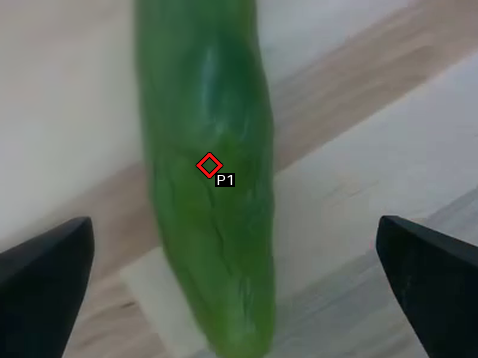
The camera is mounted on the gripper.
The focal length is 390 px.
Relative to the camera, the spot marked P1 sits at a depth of 0.12m.
